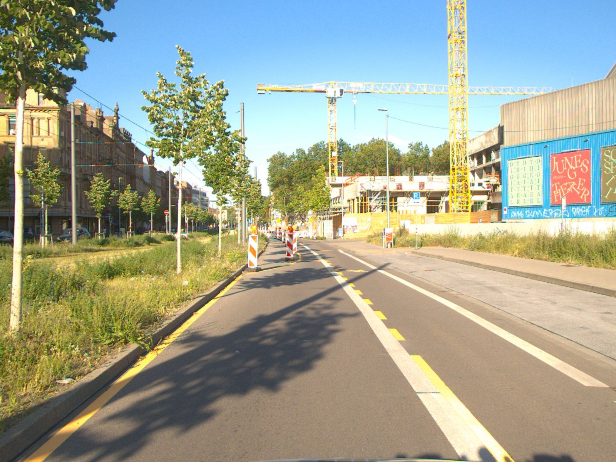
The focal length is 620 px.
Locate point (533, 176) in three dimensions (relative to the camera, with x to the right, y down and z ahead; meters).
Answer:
(20.67, -4.81, 56.30)

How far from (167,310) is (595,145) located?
158 ft

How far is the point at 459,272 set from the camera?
2087 cm

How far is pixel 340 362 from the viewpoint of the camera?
23.2 ft

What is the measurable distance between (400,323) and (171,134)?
34.3 feet

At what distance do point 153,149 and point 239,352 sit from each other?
11906mm

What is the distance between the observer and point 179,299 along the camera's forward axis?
11782 mm

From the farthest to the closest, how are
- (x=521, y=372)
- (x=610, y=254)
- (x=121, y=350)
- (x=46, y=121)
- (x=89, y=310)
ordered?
(x=46, y=121)
(x=610, y=254)
(x=89, y=310)
(x=121, y=350)
(x=521, y=372)

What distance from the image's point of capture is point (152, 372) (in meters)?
6.63

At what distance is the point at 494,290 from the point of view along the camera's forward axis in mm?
14865

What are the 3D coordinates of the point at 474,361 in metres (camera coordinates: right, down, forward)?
(1.95, 1.47, 7.25)

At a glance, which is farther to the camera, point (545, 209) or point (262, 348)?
point (545, 209)

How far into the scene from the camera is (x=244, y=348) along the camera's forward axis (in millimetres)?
7873

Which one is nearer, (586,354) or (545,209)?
(586,354)

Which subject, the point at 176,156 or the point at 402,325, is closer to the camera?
the point at 402,325

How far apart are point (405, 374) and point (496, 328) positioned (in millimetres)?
3559

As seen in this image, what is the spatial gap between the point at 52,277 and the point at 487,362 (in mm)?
7638

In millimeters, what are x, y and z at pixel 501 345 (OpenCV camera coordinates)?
(2583, 1462, 8197)

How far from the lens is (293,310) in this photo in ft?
37.1

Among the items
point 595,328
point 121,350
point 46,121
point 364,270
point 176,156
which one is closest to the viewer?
point 121,350

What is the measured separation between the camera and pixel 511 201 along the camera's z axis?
58797 millimetres

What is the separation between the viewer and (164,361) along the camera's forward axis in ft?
23.1

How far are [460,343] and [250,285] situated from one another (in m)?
8.77
